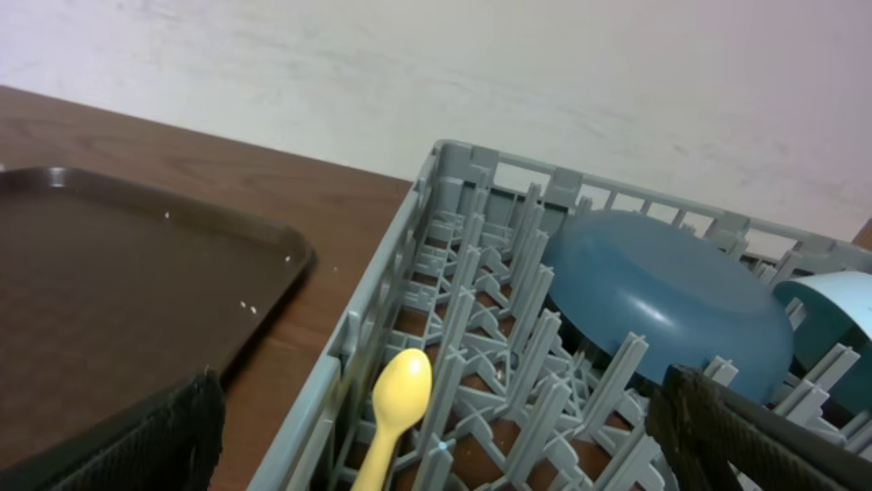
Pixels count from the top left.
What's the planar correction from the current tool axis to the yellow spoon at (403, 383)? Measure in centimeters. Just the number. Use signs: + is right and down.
[-1.7, 11.1]
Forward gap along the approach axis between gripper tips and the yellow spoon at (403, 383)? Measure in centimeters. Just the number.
13.0
